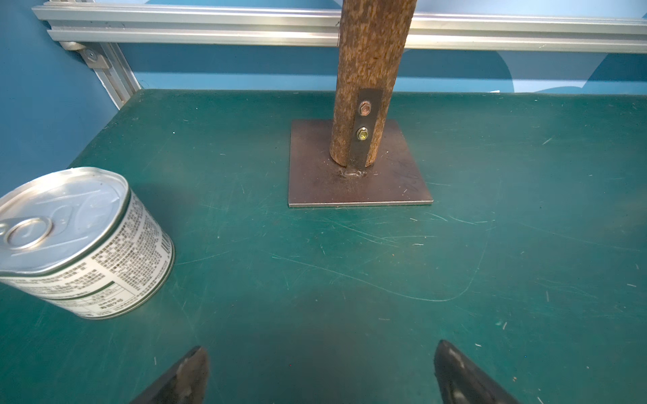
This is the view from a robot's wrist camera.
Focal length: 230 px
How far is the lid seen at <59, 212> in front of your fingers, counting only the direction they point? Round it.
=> That'd be 0.07 metres.
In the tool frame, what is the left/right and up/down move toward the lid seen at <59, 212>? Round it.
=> Go 0.16 metres to the left and 0.03 metres up.
